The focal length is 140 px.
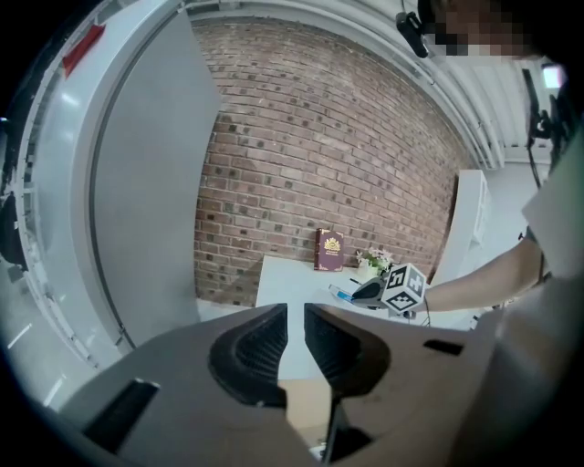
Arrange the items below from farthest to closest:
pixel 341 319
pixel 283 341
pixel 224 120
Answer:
pixel 224 120 → pixel 283 341 → pixel 341 319

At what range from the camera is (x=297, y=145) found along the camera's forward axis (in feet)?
2.108

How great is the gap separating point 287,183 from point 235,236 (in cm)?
38.9

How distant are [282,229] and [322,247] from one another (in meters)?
0.232

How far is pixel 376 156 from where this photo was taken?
717 mm

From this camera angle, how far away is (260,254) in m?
0.747

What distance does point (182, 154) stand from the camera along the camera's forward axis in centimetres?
36.7

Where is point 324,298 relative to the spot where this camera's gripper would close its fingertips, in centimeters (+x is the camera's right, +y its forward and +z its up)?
(11.2, 36.6, -19.3)

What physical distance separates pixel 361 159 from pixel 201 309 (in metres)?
1.384

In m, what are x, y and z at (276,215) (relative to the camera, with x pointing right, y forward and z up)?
(-0.079, 0.712, 0.088)

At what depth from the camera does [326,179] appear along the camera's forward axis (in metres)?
0.707

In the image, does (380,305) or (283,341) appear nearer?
(283,341)

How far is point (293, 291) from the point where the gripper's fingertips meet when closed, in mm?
412

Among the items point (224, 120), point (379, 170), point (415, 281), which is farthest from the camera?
point (379, 170)

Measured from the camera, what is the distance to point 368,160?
0.716m

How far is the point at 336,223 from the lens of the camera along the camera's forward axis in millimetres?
776

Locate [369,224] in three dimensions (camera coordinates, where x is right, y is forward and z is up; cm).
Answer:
(49.1, 81.4, 5.0)

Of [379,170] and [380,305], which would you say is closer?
[380,305]

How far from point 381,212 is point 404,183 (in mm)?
300

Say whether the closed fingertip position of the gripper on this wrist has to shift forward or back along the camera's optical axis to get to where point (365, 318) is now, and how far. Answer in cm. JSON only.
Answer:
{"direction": "back", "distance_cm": 4.2}

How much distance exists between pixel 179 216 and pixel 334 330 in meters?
0.606

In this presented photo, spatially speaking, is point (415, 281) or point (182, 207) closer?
point (415, 281)

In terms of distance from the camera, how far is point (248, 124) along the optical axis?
57.8cm

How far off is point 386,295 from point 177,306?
768 mm

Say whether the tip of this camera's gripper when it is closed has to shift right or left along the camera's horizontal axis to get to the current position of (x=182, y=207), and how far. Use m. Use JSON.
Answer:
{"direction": "left", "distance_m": 0.440}

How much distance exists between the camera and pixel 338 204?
751 millimetres

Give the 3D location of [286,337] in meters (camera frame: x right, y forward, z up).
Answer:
(-0.005, 0.098, -0.088)
